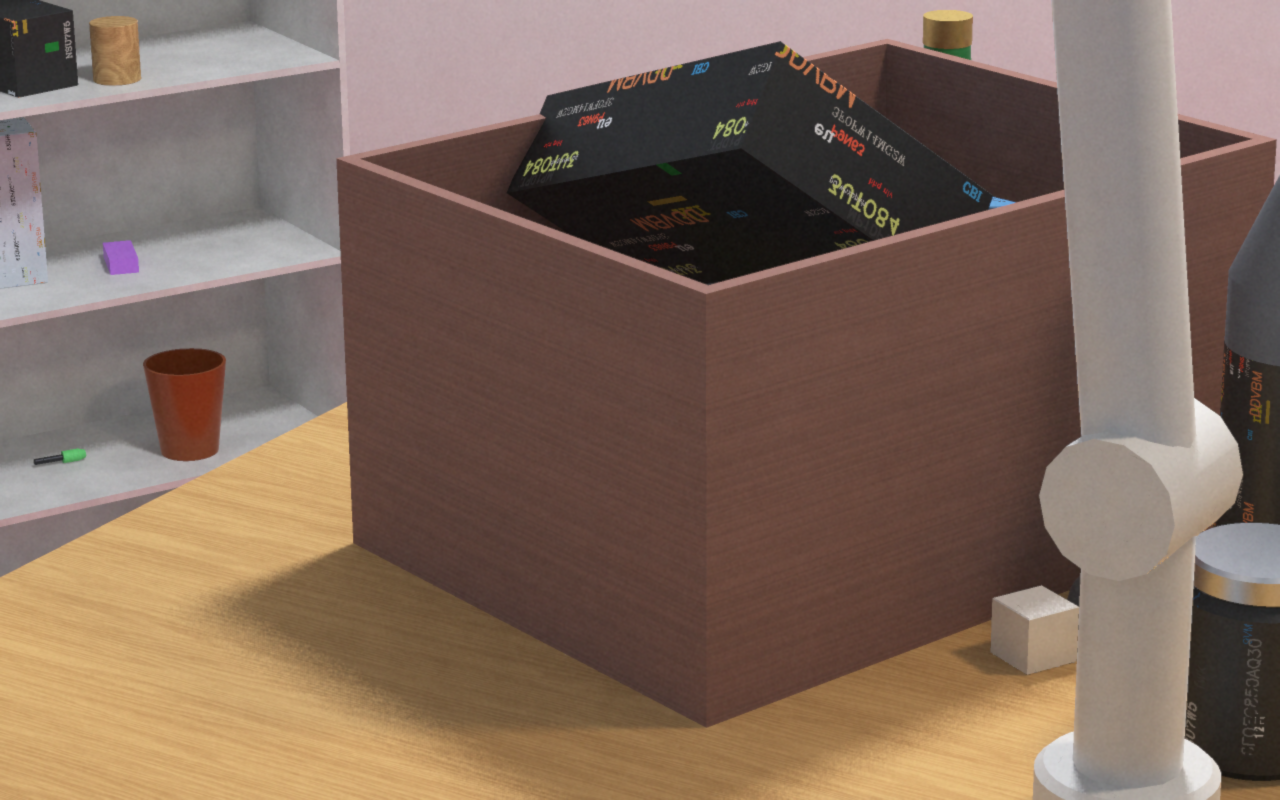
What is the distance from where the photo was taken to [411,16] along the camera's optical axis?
4.304m

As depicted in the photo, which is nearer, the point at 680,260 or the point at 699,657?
the point at 699,657

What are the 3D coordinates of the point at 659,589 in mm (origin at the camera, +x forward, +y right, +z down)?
(1504, 9, 91)

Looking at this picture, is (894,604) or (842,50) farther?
(842,50)

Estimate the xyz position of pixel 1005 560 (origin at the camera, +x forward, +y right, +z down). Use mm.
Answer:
(1610, 189, 83)

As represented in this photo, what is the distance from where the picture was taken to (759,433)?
147.0cm

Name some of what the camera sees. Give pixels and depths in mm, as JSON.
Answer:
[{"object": "cube", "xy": [1034, 630], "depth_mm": 1545}]

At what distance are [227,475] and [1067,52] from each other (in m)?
0.706

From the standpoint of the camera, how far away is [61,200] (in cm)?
320.6

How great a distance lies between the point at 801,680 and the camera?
1.534 m

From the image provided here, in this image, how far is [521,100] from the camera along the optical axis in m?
4.310

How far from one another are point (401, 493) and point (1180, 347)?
51.2cm

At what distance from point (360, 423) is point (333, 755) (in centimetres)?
26.0

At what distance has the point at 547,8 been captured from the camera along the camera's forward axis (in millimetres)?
4256

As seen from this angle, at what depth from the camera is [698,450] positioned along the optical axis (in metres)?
1.455

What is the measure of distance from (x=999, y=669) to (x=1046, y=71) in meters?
2.659

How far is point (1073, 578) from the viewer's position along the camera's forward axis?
64.94 inches

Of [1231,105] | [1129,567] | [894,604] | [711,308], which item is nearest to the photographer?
[1129,567]
